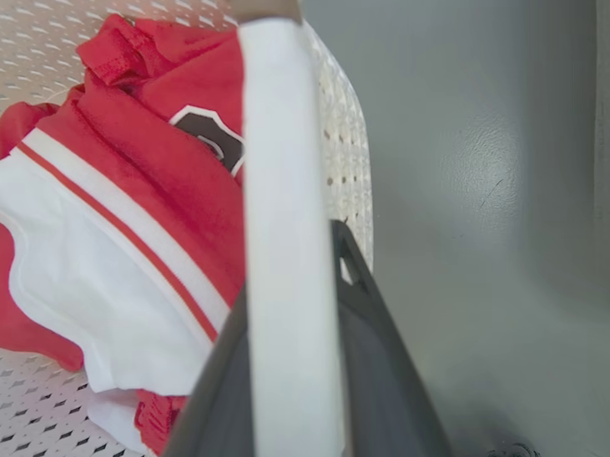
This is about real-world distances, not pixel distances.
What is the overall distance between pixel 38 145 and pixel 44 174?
0.013 meters

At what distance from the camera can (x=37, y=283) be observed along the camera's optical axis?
158 mm

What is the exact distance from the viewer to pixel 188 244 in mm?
141

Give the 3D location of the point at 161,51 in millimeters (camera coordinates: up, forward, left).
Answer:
(74, 163, 60)

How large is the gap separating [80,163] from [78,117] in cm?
2.5

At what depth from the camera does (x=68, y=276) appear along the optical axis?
14.8 cm

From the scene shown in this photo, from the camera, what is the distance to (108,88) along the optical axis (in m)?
0.162

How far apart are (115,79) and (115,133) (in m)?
0.027

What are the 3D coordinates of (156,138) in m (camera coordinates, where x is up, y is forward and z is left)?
(0.035, 0.153, 0.057)

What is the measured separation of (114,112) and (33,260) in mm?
67

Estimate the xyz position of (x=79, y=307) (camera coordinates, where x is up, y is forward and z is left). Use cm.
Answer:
(-3.0, 15.2, 8.5)

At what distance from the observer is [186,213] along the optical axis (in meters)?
0.150

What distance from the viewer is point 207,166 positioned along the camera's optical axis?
0.154 meters

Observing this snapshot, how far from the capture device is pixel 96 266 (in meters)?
0.145

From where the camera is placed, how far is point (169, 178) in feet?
0.495

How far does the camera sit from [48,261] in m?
0.153
